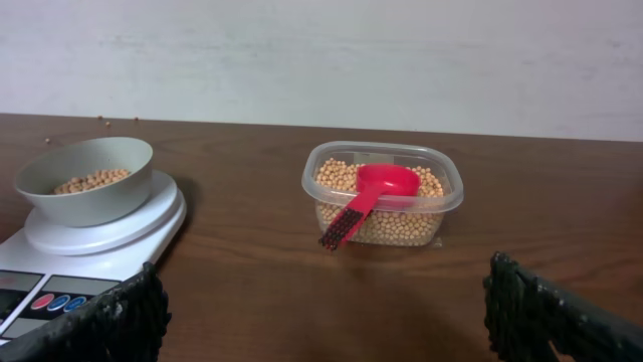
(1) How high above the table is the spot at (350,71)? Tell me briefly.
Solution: Measured up from the table, the spot at (350,71) is at 0.105 m.
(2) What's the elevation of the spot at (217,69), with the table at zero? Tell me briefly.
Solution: Relative to the table, the height of the spot at (217,69) is 0.104 m.
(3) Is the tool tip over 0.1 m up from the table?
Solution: yes
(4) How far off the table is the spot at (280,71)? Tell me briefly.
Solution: The spot at (280,71) is 0.102 m above the table.
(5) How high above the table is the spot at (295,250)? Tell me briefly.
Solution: Measured up from the table, the spot at (295,250) is at 0.000 m.
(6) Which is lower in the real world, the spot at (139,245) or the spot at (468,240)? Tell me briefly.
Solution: Of the spot at (139,245) and the spot at (468,240), the spot at (468,240) is lower.
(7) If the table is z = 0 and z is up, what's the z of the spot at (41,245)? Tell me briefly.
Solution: The spot at (41,245) is 0.033 m above the table.
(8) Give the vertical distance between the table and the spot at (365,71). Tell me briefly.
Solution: Measured up from the table, the spot at (365,71) is at 0.106 m.
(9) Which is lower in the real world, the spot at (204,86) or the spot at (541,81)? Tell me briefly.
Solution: The one that's lower is the spot at (204,86).
